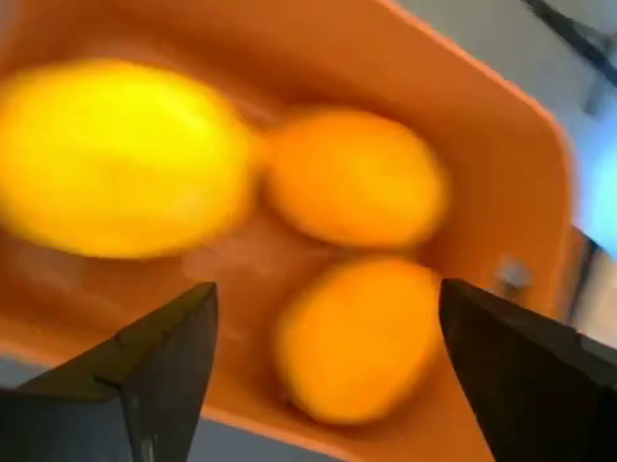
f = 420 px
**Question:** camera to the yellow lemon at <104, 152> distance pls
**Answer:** ~121 mm.

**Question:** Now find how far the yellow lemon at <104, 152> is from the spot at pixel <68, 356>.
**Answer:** ~60 mm.

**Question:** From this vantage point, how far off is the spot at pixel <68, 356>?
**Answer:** ~115 mm.

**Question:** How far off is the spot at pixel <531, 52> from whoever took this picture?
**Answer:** ~1436 mm.

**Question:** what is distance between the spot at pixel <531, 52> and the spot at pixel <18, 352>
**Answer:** ~1684 mm.

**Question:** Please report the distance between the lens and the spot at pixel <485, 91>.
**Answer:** ~155 mm.

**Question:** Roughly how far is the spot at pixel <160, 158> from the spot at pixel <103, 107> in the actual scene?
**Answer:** ~22 mm.

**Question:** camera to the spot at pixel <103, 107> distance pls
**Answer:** ~121 mm.

